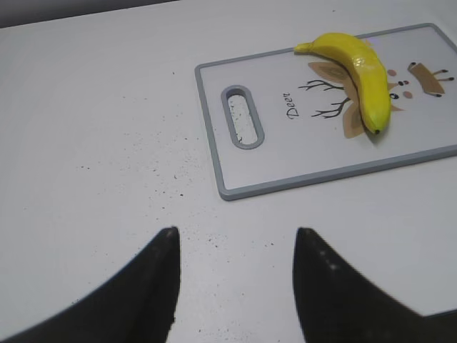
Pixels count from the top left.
Q1. The board at (314, 161) — left of the gripper or not?
A1. no

Q2. Advance the TCP 400 mm along its approach direction: would it remain short of the board at (314, 161)?
A2. no

